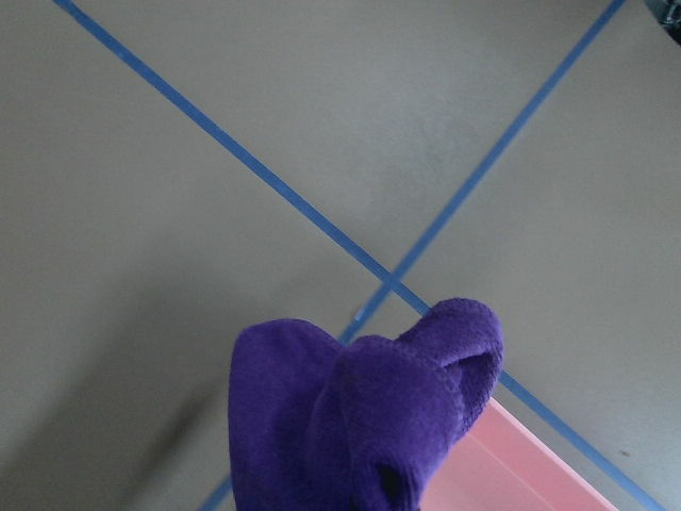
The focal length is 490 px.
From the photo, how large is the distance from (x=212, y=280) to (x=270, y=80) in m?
0.177

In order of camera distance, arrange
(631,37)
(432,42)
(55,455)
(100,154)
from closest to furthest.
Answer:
1. (55,455)
2. (100,154)
3. (432,42)
4. (631,37)

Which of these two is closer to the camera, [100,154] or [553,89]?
[100,154]

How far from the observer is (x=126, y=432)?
358mm

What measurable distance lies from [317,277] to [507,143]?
0.218 meters

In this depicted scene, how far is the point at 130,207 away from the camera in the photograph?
0.382 meters

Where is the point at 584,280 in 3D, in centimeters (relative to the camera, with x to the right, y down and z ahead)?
(22.3, 2.4, 45.1)

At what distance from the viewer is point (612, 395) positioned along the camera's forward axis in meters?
0.439

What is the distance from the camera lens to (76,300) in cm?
36.5

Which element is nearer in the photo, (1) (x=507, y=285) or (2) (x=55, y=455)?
(2) (x=55, y=455)

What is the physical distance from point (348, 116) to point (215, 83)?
0.377 feet

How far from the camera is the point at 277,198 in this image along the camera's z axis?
40.6cm

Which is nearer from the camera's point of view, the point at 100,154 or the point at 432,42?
the point at 100,154

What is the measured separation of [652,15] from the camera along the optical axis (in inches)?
20.19

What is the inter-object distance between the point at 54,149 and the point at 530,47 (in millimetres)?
433

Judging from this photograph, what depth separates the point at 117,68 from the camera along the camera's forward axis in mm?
396

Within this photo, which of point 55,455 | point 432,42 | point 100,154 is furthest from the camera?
point 432,42

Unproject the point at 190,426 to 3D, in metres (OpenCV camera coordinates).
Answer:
(-0.113, 0.129, 0.367)

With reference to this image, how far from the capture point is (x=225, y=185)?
399 mm

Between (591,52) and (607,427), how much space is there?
360 millimetres

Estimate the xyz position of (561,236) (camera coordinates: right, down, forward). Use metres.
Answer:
(0.202, -0.016, 0.453)

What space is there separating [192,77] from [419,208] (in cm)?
22.0

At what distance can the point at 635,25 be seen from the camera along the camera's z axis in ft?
1.664
